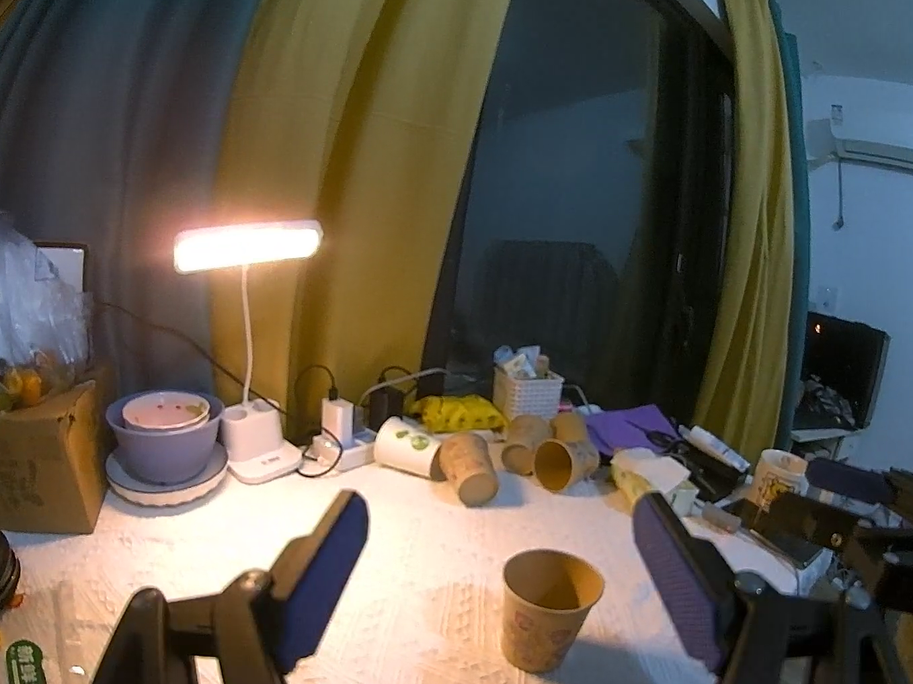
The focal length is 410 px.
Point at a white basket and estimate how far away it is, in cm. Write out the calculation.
Pixel: (517, 398)
Edges: (493, 393), (560, 398)
Span in the image = √((560 - 493)² + (398 - 393)²) = 67 px
Physical span ≈ 11.7 cm
Depth = focal length · physical span / span in the image = 410 · 11.7 / 67 = 71.6 cm
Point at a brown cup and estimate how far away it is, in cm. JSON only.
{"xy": [550, 589], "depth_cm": 30.0}
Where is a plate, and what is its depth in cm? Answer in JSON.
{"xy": [214, 477], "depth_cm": 38.7}
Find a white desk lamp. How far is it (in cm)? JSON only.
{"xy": [259, 453], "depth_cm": 48.4}
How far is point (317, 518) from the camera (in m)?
0.412
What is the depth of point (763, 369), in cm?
107.3
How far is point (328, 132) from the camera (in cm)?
42.3
